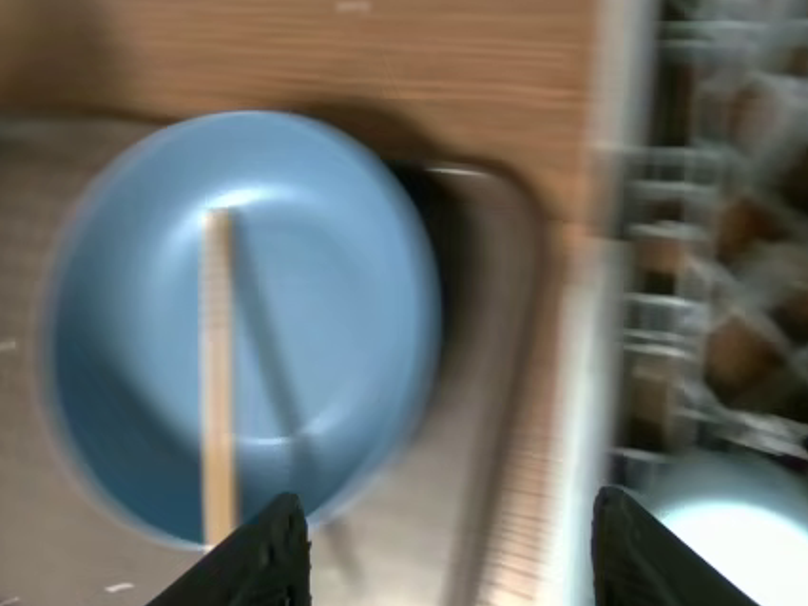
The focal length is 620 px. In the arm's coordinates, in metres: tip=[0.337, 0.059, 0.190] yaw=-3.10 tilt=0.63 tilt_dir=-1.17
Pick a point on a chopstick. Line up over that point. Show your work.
Chopstick: at (219, 464)
Going straight down, the gripper lands at: (546, 457)
Offset right in the picture: about -0.166 m
Offset up in the picture: about -0.006 m
Picture right, in the arm's axes = (cos(yaw), sin(yaw)) = (cos(-3.10), sin(-3.10)) = (-0.999, -0.042)
Picture up, in the arm's axes = (-sin(yaw), cos(yaw)) = (0.042, -0.999)
Move = offset right * picture right + offset up * picture up = -0.166 * (-0.999, -0.042) + (-0.006) * (0.042, -0.999) = (0.166, 0.013) m
Target = tip + move = (0.337, 0.059) + (0.166, 0.013) = (0.503, 0.072) m
Distance to move = sqrt(0.166^2 + 0.013^2) = 0.167 m
Lined up before the move (within 0.02 m)? 0.167 >= 0.02, so no
